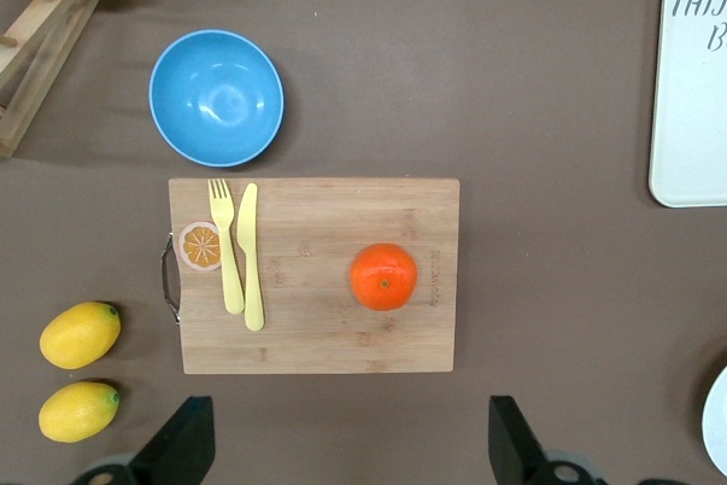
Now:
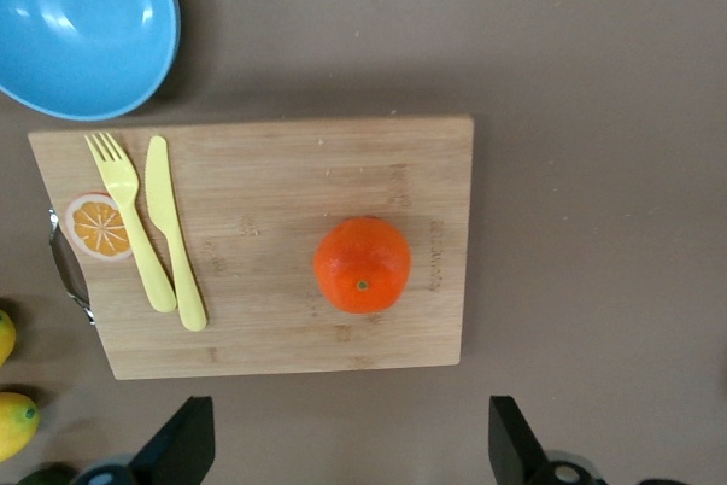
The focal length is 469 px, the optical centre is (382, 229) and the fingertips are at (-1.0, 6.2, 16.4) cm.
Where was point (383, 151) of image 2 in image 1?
[400, 199]
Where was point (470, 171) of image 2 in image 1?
[458, 216]
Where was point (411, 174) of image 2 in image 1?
[418, 216]
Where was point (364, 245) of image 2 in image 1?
[385, 256]
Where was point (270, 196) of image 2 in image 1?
[321, 227]
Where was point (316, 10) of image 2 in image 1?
[361, 111]
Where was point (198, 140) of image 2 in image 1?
[278, 187]
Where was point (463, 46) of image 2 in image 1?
[453, 135]
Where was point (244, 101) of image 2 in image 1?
[310, 165]
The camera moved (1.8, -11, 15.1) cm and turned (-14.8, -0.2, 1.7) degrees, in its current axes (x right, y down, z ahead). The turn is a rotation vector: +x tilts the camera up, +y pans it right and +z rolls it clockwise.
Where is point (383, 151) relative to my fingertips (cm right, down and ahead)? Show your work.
Match in image 1: (400, 199)
Lens distortion: small
Without the rotation = (400, 199) rotated by (14.8, 0.2, -1.7) degrees = (400, 72)
Shift in y = 72 - 151 = -79 px
Pixels from centre = 72 - 229 = -157 px
Depth = (focal length × move down - pixels from centre × move ahead) / shift = (469 × (-11) - (-157) × 15.1) / (-79) = (-5159 - (-2370.7)) / (-79) = -2788.3 / (-79) = 35.3 cm
Right of the camera = (x - centre x) × depth / focal length = (383 - 382) × 35.3 / 469 = 0.1 cm
Down from the camera = (y - centre y) × depth / focal length = (151 - 229) × 35.3 / 469 = -5.9 cm
Offset = (right, down, depth) - fingertips = (0.1, -5.9, 35.3) - (-1.0, 6.2, 16.4) = (1.1, -12.1, 18.9) cm
Between the fingers? no
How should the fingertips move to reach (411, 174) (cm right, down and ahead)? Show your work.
Match in image 1: (418, 216)
Lens distortion: small
Without the rotation = (418, 216) rotated by (14.8, 0.2, -1.7) degrees = (419, 90)
Shift in y = 90 - 174 = -84 px
Pixels from centre = 90 - 229 = -139 px
Depth = (focal length × move down - pixels from centre × move ahead) / shift = (469 × (-11) - (-139) × 15.1) / (-84) = (-5159 - (-2098.9)) / (-84) = -3060.1 / (-84) = 36.4 cm
Right of the camera = (x - centre x) × depth / focal length = (411 - 382) × 36.4 / 469 = 2.3 cm
Down from the camera = (y - centre y) × depth / focal length = (174 - 229) × 36.4 / 469 = -4.3 cm
Offset = (right, down, depth) - fingertips = (2.3, -4.3, 36.4) - (-1.0, 6.2, 16.4) = (3.3, -10.5, 20.0) cm
Between the fingers? no
